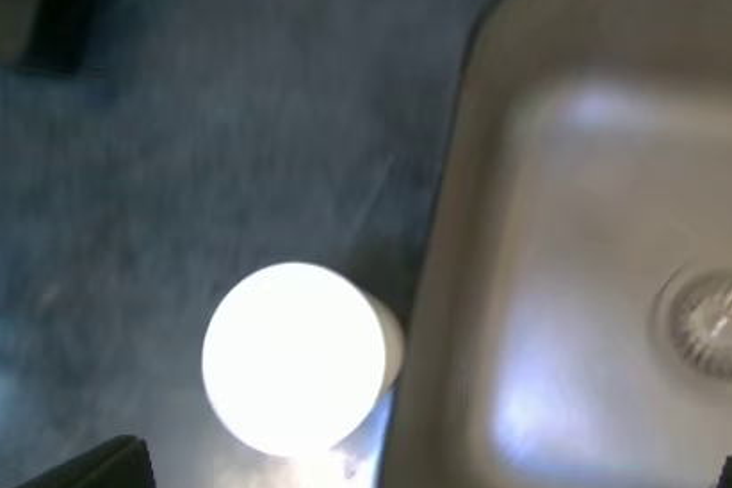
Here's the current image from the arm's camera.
**Counting sideways only, which of the drain at x=729, y=316 or the white cup at x=296, y=360 sits farther from the left side of the frame?**
The drain

**After releasing the white cup at x=296, y=360, which way in the camera image should the wrist move to get to the drain at x=729, y=316, right or left?**
Right

